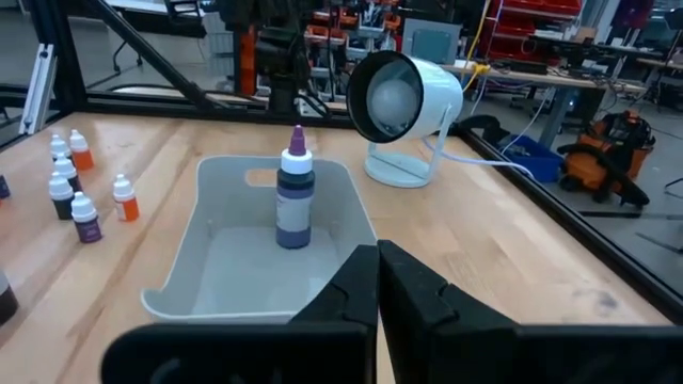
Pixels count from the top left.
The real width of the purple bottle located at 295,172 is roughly 3 centimeters.
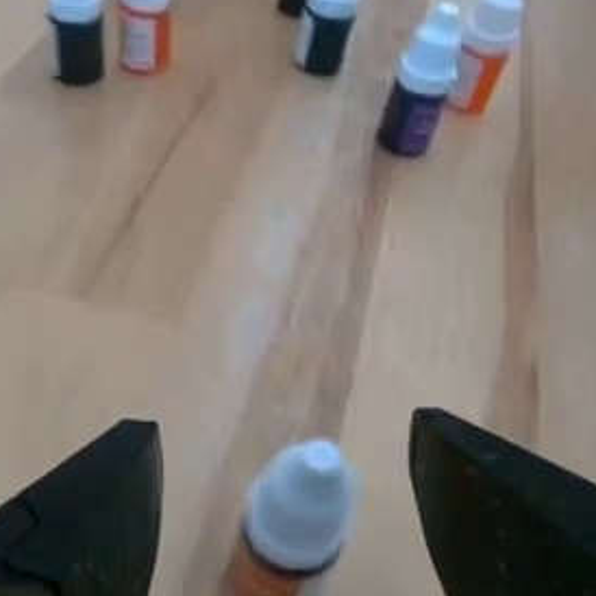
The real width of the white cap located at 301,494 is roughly 2 centimeters.
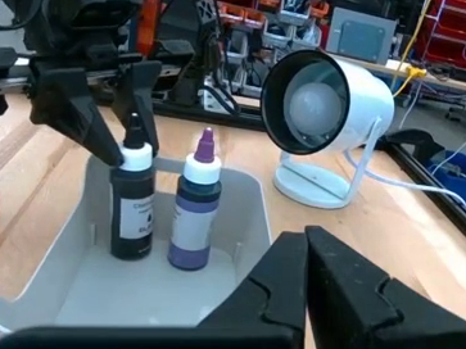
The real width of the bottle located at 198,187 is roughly 3 centimeters.
